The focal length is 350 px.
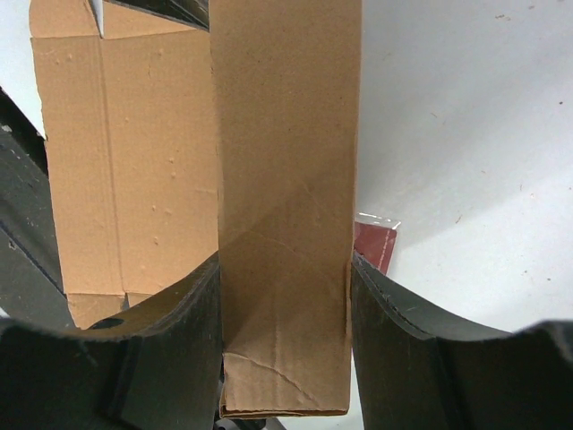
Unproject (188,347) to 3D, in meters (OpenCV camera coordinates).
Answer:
(-0.023, 0.030, 0.080)

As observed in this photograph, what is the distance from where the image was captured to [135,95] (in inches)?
8.71

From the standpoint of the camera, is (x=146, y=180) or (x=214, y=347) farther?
(x=146, y=180)

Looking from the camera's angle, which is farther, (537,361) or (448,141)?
(448,141)

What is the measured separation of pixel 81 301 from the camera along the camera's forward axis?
0.250 meters

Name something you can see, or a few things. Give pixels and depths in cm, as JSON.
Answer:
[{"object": "red packet", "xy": [373, 245], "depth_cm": 24.2}, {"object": "paper box", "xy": [269, 170], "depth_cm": 12.7}]

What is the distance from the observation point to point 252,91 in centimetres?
12.3

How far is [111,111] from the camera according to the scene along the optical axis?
0.224m

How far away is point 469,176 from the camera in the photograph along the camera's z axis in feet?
0.753

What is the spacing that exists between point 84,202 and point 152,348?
21.3cm

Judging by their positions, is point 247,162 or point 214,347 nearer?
point 214,347

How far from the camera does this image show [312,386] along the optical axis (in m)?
0.139

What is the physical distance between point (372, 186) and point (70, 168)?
201 millimetres

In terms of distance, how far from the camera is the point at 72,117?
0.227 m

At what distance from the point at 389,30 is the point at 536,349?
219 millimetres

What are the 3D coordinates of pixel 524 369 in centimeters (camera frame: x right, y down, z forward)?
(2.5, 1.7, 3.7)

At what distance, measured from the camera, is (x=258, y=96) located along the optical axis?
123 millimetres

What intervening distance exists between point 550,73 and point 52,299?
39.8 centimetres
